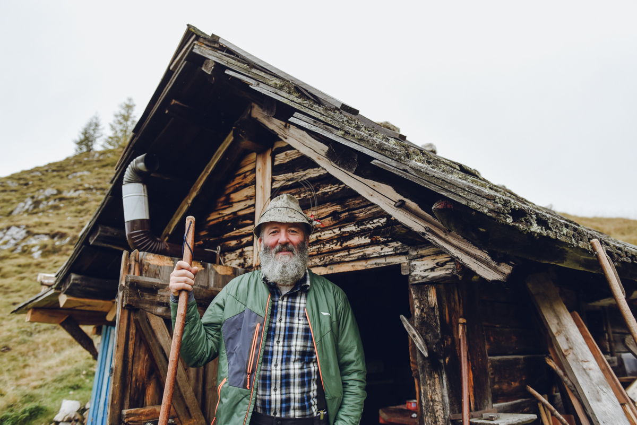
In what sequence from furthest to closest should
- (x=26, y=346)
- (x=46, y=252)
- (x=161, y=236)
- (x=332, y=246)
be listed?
(x=46, y=252)
(x=26, y=346)
(x=161, y=236)
(x=332, y=246)

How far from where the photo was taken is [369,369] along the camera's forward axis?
282 inches

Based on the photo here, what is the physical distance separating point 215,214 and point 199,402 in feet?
8.51

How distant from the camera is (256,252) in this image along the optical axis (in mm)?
4586

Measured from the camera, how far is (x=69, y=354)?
14039 millimetres

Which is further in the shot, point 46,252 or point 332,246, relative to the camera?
point 46,252

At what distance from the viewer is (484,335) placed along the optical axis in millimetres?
3191

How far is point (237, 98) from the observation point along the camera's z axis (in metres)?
4.63

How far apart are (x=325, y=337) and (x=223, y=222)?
9.78 feet

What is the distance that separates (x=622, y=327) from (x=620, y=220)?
1309 inches

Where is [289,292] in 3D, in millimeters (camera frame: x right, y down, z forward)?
(-227, 617, 2932)

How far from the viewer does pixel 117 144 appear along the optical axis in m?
42.1

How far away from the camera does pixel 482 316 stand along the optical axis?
10.9 ft

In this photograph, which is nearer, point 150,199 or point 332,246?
point 332,246

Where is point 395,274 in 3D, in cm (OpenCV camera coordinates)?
(117, 94, 580)

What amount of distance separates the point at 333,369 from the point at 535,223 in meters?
1.60

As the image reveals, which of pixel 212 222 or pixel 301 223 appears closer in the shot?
pixel 301 223

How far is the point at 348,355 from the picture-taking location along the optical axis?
9.12ft

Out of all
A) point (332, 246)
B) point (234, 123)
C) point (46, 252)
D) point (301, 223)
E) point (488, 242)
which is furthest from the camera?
point (46, 252)

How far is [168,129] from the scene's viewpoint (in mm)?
4719

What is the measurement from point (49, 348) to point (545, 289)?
17478 millimetres

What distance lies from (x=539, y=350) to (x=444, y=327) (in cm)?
178

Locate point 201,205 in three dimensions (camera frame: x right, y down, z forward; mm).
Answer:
(-1677, -106, 5453)
